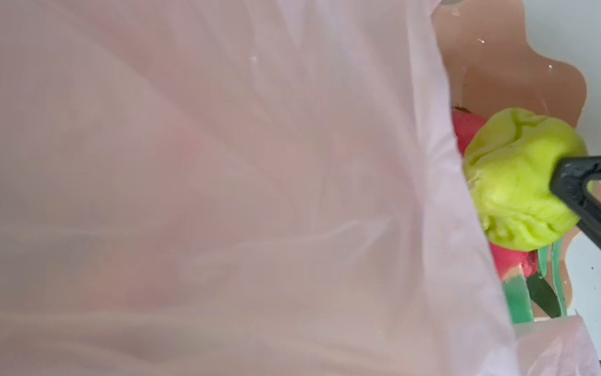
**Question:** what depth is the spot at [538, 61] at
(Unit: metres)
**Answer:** 0.357 m

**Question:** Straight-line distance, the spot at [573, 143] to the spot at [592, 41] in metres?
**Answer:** 0.364 m

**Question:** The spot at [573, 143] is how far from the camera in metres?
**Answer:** 0.192 m

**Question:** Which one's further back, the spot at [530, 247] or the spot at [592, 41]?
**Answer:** the spot at [592, 41]

